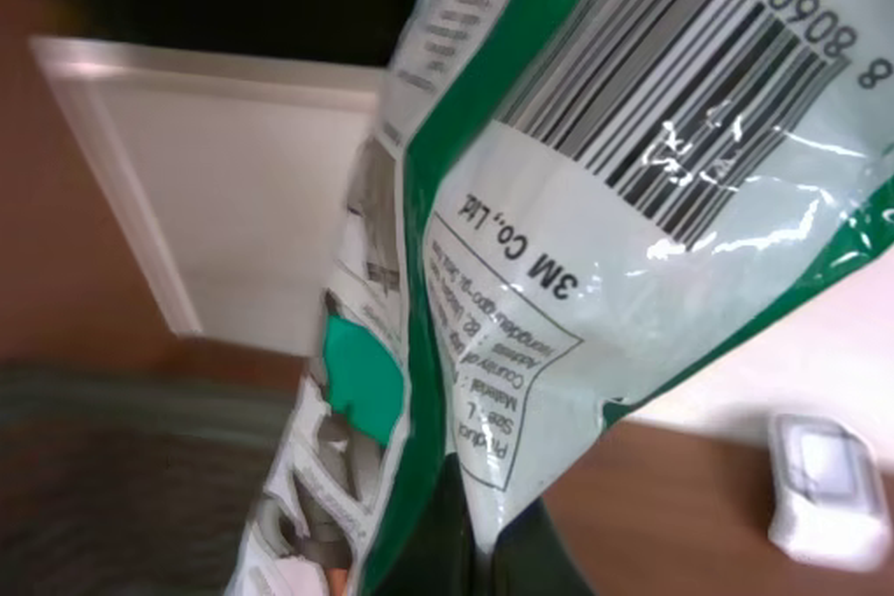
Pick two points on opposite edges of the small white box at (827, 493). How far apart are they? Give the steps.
Real size: about 10.9 cm
Endpoints: (777, 493), (882, 493)
Size in the image = 882 - 777 = 105 px
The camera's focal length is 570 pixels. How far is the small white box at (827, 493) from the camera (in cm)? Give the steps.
Depth = focal length * real size / size in the image = 570 * 10.9 / 105 = 59.2 cm
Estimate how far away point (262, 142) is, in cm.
60.9
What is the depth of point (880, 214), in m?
0.073
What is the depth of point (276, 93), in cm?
57.3
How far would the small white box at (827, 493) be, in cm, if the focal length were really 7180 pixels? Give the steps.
Depth = focal length * real size / size in the image = 7180 * 10.9 / 105 = 745.4 cm
